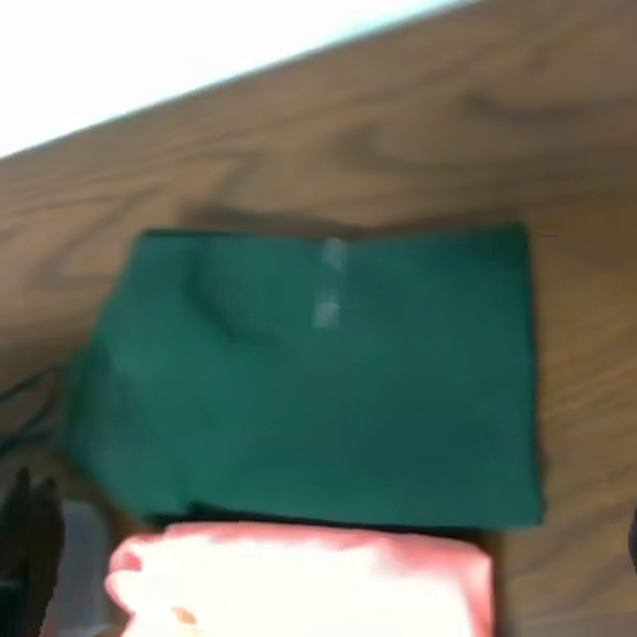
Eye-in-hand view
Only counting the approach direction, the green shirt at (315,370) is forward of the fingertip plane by 19 cm.
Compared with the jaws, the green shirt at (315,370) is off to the left.
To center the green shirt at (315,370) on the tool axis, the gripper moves 2 cm left and 8 cm down.
